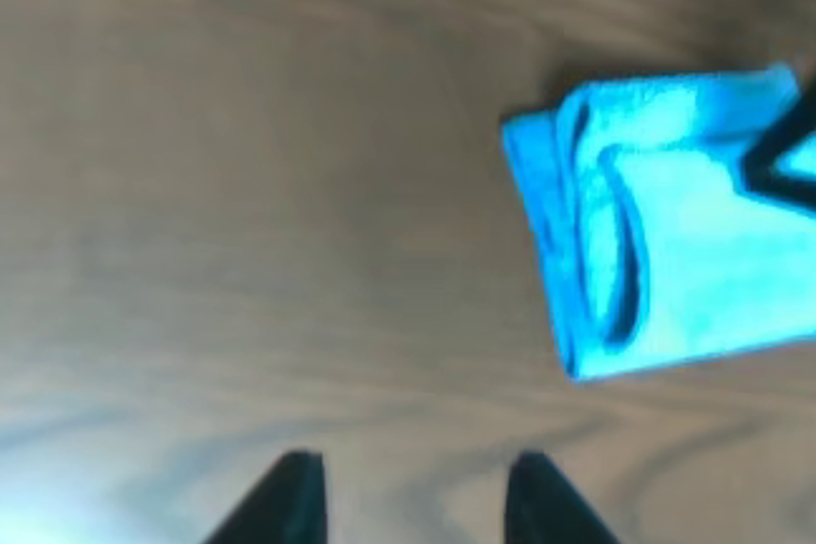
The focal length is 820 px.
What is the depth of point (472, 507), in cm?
35.8
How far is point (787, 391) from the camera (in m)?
0.405
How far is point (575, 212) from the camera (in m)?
0.372
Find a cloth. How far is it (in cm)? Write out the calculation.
Pixel: (696, 273)
Opposite edges: (651, 78), (704, 355)
Span in the image = √((704 − 651)² + (355 − 78)²) = 282 px
Physical span ≈ 12.9 cm
Depth = focal length × physical span ÷ span in the image = 820 × 12.9 ÷ 282 = 37.5 cm
